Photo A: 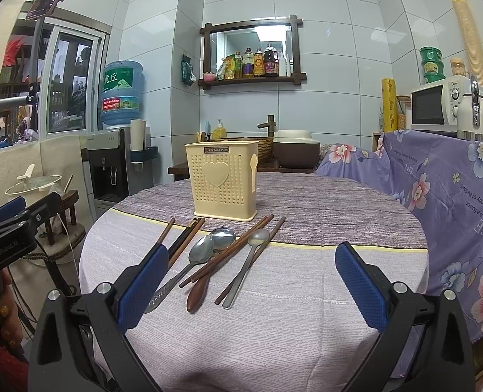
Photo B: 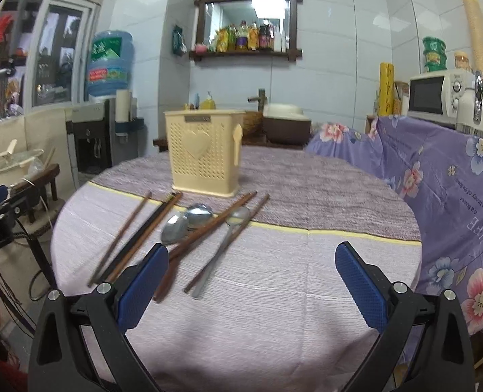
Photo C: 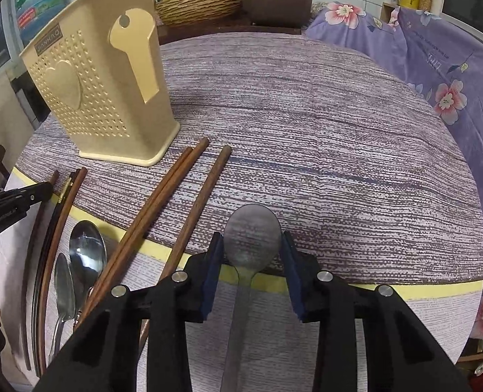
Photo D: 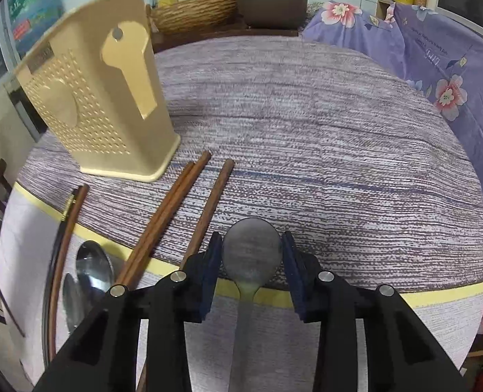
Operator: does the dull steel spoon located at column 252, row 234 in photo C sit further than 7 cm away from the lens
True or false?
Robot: true
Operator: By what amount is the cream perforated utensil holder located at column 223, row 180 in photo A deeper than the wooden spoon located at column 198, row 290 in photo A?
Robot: 18.2 cm
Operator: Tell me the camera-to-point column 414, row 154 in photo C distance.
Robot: 15.7 cm
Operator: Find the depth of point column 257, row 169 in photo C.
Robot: 16.4 cm
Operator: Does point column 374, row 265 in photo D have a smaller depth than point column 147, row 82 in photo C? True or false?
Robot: true
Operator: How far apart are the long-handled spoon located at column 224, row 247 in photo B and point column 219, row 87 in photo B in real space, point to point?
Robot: 134.0 cm
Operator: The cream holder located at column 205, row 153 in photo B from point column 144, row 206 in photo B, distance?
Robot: 14.5 cm
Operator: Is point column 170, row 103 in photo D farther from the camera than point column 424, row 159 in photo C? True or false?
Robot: true
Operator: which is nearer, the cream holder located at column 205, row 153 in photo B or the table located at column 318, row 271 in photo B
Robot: the table
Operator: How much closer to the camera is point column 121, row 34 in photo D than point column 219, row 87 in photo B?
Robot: 119.2 cm
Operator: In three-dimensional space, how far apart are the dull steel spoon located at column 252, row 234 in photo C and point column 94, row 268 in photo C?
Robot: 11.3 cm
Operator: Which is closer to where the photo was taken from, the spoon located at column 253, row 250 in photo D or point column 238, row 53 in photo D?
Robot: the spoon located at column 253, row 250 in photo D
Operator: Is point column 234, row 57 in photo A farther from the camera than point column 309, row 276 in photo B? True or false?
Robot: true
